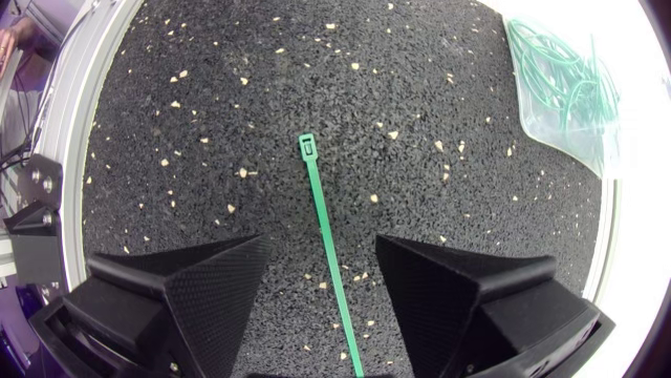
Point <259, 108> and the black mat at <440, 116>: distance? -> I get 115mm.
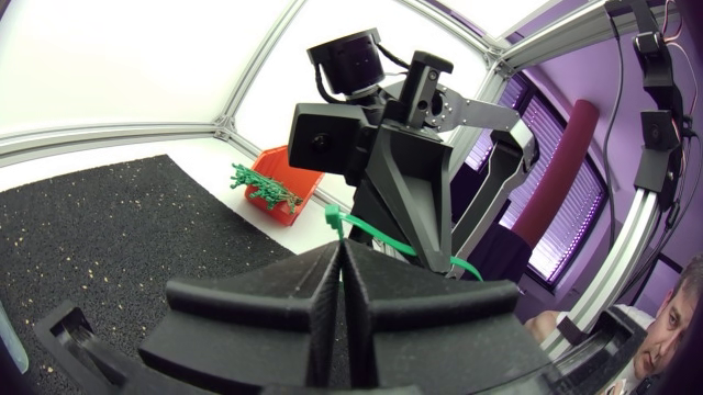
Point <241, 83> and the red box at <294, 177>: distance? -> I get 396mm.
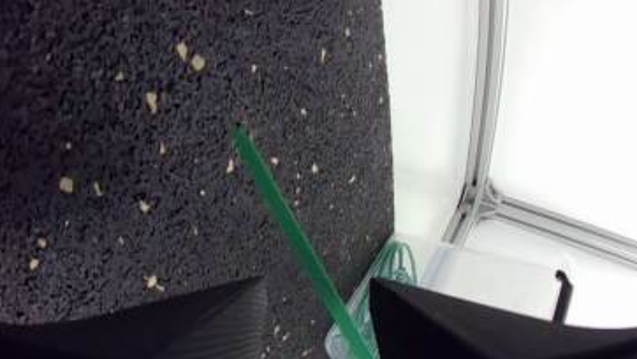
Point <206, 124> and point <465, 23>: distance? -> I get 436mm.
